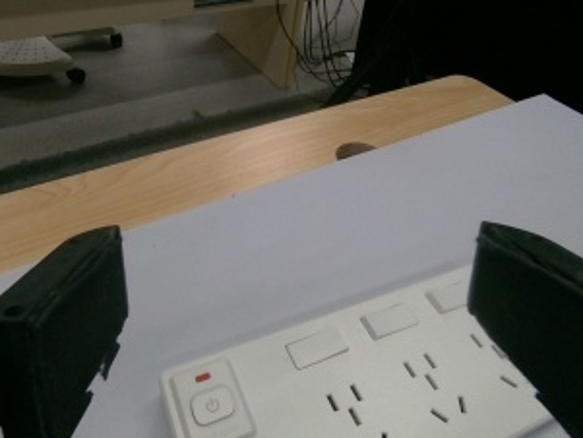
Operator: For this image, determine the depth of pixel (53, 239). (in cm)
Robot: roughly 28.8 cm
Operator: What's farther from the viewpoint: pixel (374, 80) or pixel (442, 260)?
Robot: pixel (374, 80)
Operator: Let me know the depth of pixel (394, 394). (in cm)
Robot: roughly 20.1 cm
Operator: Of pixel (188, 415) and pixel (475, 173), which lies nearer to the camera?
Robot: pixel (188, 415)
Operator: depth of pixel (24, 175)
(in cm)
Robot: roughly 118.4 cm
